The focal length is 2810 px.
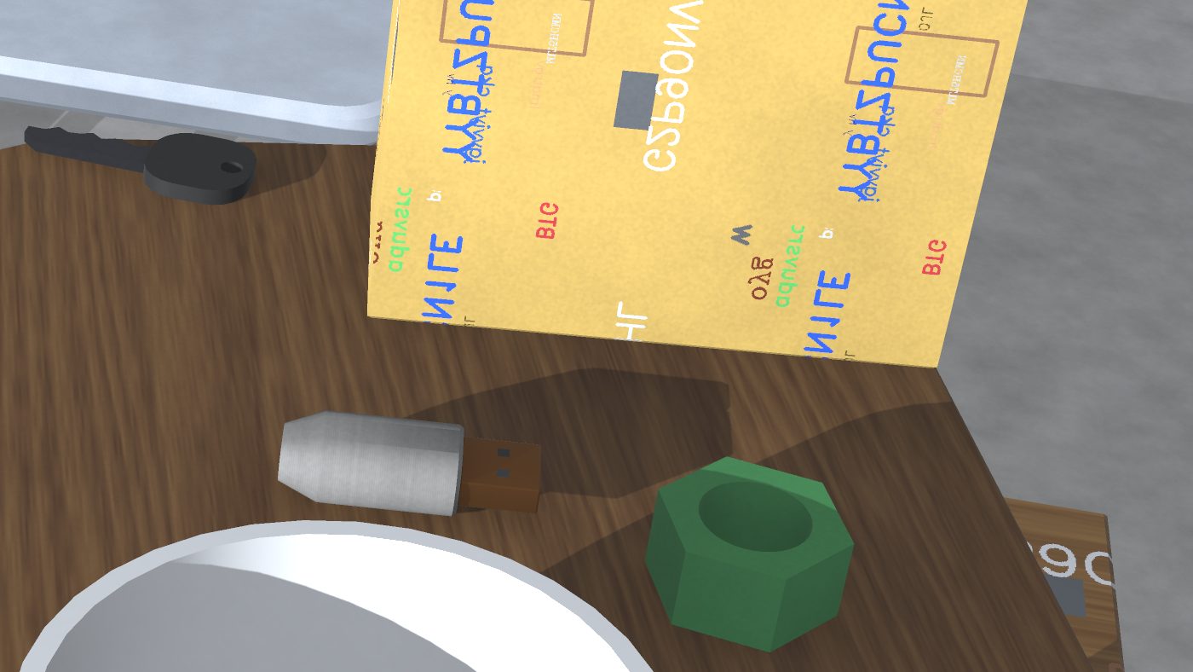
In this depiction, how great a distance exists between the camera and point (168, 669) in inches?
14.35

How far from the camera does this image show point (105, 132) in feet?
8.273

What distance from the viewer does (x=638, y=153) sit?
1.470 ft

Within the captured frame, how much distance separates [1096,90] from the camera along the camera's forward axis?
2875 mm

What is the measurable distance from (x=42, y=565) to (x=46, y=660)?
0.055 metres

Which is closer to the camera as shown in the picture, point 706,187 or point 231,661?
point 231,661

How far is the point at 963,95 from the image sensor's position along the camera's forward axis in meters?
0.445

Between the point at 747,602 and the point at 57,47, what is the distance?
52.76 inches

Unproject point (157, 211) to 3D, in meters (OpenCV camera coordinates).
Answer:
(-0.075, -0.021, 0.482)

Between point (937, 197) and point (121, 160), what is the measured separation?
0.469 ft

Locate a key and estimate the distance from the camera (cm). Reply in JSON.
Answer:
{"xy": [163, 162], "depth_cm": 49.0}

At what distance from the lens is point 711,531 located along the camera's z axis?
16.47 inches

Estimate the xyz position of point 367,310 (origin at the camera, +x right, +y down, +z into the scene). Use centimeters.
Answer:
(-3.8, -0.4, 46.2)

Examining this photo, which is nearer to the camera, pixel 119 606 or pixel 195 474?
pixel 119 606

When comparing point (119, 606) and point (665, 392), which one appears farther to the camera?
point (665, 392)

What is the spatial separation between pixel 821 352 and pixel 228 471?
0.106 m

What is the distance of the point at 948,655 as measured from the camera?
1.343 ft

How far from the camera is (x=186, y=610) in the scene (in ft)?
1.204
